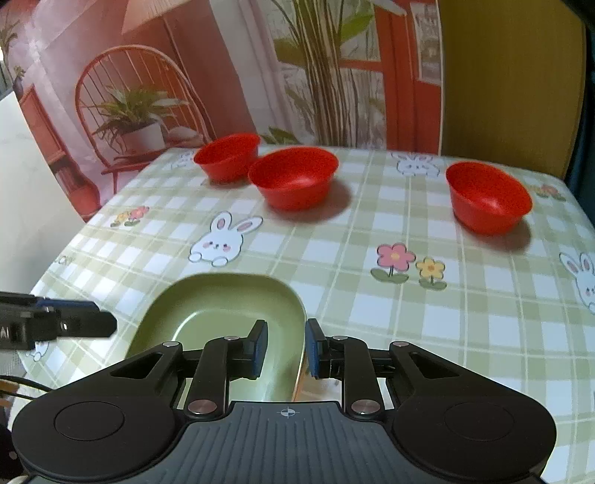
What's the distance from my viewpoint to the spot at (408, 264) in cm? Tell me briefly.
From the viewpoint of this photo, the spot at (408, 264) is 28 centimetres away.
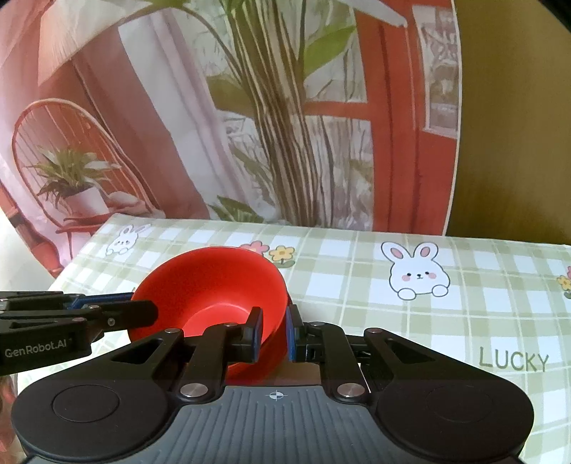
What's the distance from my viewpoint to the spot at (247, 62) in cm? Tell me briefly.
From the viewpoint of this photo, the spot at (247, 62) is 26 centimetres away.
